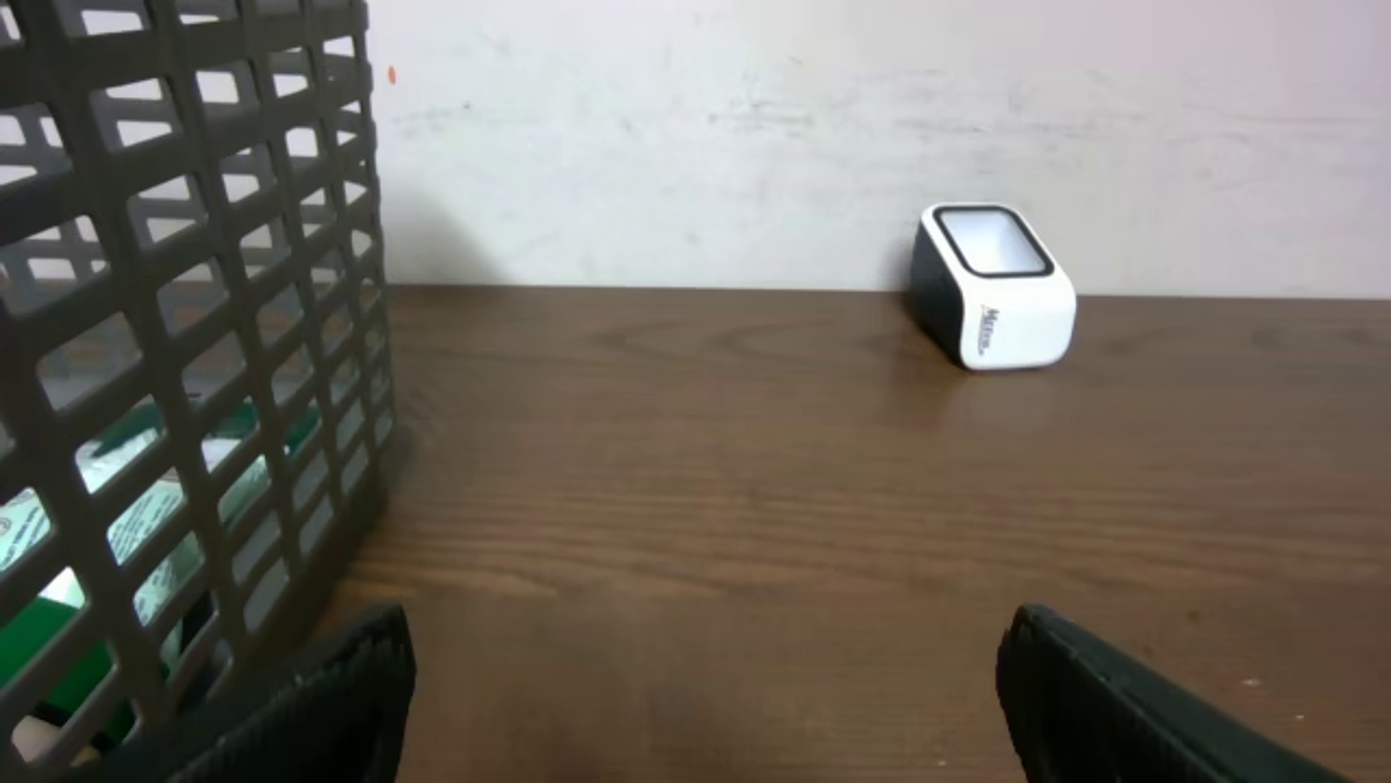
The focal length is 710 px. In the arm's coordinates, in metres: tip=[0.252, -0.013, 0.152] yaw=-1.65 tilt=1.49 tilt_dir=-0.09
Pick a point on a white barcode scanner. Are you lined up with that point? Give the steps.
White barcode scanner: pixel (992, 296)
Going straight down, the gripper lands: below the picture
Gap right in the picture ≈ 0.204 m
Gap up in the picture ≈ 0.381 m
Picture right, in the arm's axes = (cos(yaw), sin(yaw)) = (cos(-1.65), sin(-1.65)) = (-0.079, -0.997)
Picture up, in the arm's axes = (-sin(yaw), cos(yaw)) = (0.997, -0.079)
Move = gap right × picture right + gap up × picture up = 0.204 × (-0.079, -0.997) + 0.381 × (0.997, -0.079) = (0.364, -0.233) m
New position = tip + move = (0.252, -0.013) + (0.364, -0.233) = (0.616, -0.246) m
Distance to move = √(0.364² + (-0.233)²) = 0.432 m
Lined up (within 0.02 m)? 0.432 ≥ 0.02, so no
